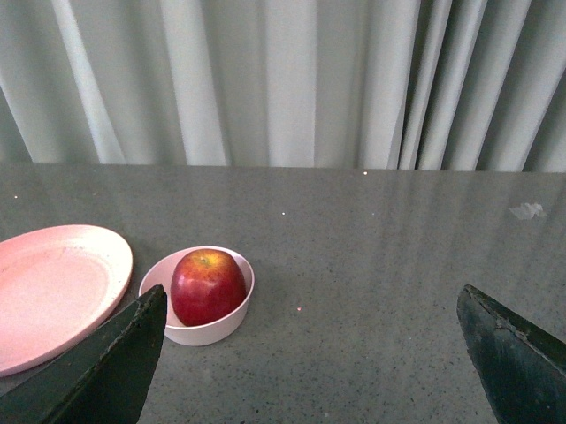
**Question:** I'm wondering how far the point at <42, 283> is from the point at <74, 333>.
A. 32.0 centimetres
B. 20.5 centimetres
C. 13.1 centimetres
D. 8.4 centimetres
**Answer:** C

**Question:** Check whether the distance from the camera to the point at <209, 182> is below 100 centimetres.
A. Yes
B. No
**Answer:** A

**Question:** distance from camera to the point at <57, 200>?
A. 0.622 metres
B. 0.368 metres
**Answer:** A

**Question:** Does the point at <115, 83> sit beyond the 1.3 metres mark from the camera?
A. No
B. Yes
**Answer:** A

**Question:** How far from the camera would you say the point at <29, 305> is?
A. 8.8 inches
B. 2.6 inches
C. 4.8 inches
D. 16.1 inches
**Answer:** D

